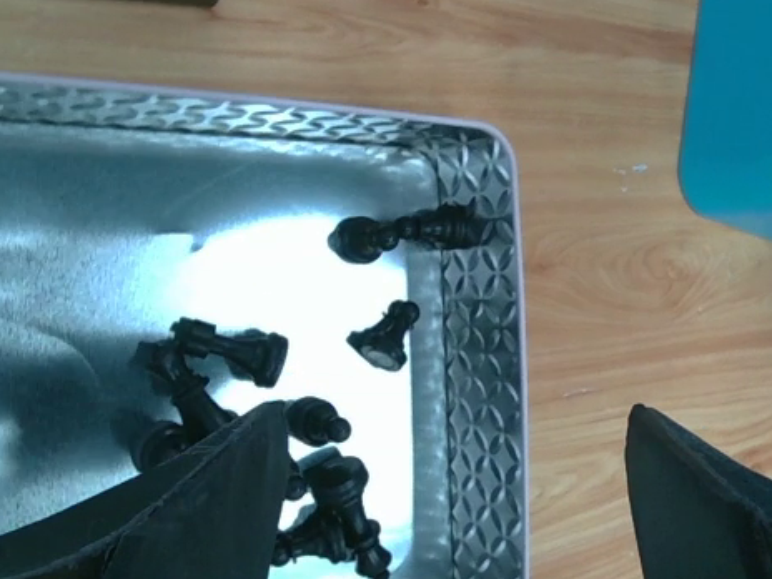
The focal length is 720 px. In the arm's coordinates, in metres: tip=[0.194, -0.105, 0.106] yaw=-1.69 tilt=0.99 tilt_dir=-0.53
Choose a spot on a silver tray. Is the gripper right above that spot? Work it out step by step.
Silver tray: at (15, 215)
Where the gripper would land: (296, 376)
Gap right in the picture ≈ -0.078 m
Gap up in the picture ≈ 0.045 m
Picture right, in the arm's axes = (cos(yaw), sin(yaw)) = (cos(-1.69), sin(-1.69)) = (-0.119, -0.993)
Picture up, in the arm's axes = (-sin(yaw), cos(yaw)) = (0.993, -0.119)
Move = gap right × picture right + gap up × picture up = -0.078 × (-0.119, -0.993) + 0.045 × (0.993, -0.119) = (0.054, 0.072) m
Goal = tip + move = (0.194, -0.105) + (0.054, 0.072) = (0.248, -0.033) m
Length of the move = √(0.054² + 0.072²) = 0.090 m
Lined up (within 0.02 m)? 0.090 ≥ 0.02, so no
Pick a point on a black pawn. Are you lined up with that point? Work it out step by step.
Black pawn: at (378, 343)
Where the gripper would land: (296, 376)
Gap right in the picture ≈ 0.025 m
Gap up in the picture ≈ 0.011 m
Picture right, in the arm's axes = (cos(yaw), sin(yaw)) = (cos(-1.69), sin(-1.69)) = (-0.119, -0.993)
Picture up, in the arm's axes = (-sin(yaw), cos(yaw)) = (0.993, -0.119)
Move = gap right × picture right + gap up × picture up = 0.025 × (-0.119, -0.993) + 0.011 × (0.993, -0.119) = (0.008, -0.026) m
Goal = tip + move = (0.194, -0.105) + (0.008, -0.026) = (0.202, -0.131) m
Length of the move = √(0.008² + (-0.026)²) = 0.027 m
Lined up (within 0.02 m)? 0.027 ≥ 0.02, so no
